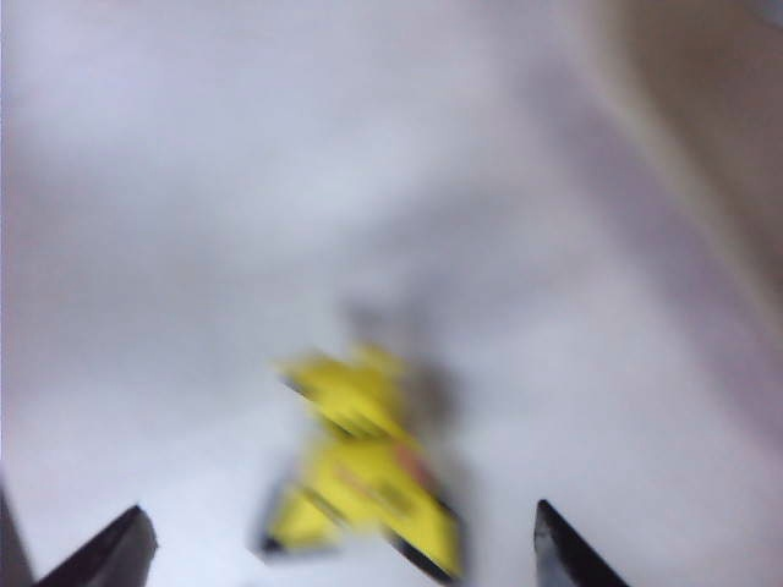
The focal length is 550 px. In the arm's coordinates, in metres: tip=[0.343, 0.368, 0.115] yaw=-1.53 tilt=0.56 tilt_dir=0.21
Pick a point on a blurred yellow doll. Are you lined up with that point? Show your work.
Blurred yellow doll: pixel (367, 471)
Spot straight below the gripper: (392, 427)
Offset right in the picture ≈ -0.006 m
Offset up in the picture ≈ -0.012 m
Picture right, in the arm's axes = (cos(yaw), sin(yaw)) = (cos(-1.53), sin(-1.53)) = (0.041, -0.999)
Picture up, in the arm's axes = (-sin(yaw), cos(yaw)) = (0.999, 0.041)
Move = offset right * picture right + offset up * picture up = -0.006 * (0.041, -0.999) + (-0.012) * (0.999, 0.041) = (-0.012, 0.006) m
Target = tip + move = (0.343, 0.368) + (-0.012, 0.006) = (0.331, 0.374) m
Distance to move = sqrt((-0.012)^2 + 0.006^2) = 0.013 m
Lined up (within 0.02 m)? 0.013 < 0.02, so yes
